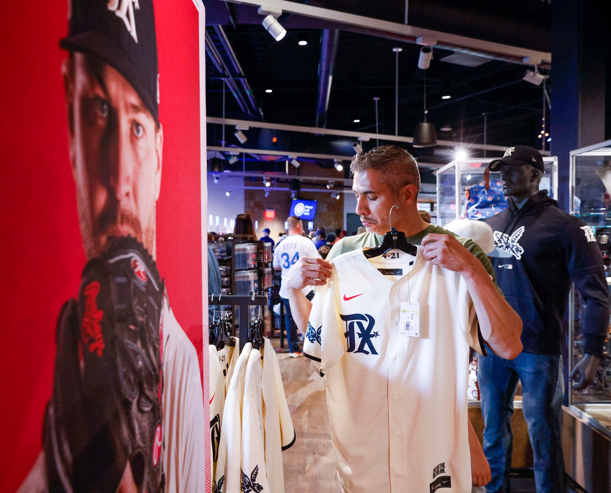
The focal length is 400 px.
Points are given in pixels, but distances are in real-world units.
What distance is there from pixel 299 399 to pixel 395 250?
331 centimetres

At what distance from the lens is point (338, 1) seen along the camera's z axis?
160 inches

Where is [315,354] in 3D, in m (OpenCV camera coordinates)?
(0.04, 0.42, 1.58)

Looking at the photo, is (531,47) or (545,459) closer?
(545,459)

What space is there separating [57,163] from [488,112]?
12245mm

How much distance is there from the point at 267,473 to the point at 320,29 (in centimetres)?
656

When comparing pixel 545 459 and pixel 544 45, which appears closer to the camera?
pixel 545 459

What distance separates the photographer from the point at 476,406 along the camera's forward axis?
3018mm

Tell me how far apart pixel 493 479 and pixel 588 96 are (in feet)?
9.67

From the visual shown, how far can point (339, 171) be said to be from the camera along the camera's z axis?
14.9 m

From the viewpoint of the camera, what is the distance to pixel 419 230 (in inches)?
65.1

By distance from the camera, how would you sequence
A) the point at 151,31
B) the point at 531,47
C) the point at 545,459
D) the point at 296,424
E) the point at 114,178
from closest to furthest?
1. the point at 114,178
2. the point at 151,31
3. the point at 545,459
4. the point at 296,424
5. the point at 531,47

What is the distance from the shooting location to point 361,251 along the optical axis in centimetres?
163

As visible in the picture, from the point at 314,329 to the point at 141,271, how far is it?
37.4 inches

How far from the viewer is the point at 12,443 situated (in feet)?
1.42

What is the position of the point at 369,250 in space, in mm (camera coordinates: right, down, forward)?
(256, 15, 1612)

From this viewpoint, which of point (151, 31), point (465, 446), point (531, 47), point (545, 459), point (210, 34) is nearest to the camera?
point (151, 31)

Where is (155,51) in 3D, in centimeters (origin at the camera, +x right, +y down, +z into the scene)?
(-31, -41, 84)

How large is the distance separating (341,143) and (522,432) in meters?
10.3

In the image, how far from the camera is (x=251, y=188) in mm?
17391

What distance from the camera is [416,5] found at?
4223 mm

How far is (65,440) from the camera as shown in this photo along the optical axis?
516 mm

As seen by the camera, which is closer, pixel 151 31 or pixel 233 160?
pixel 151 31
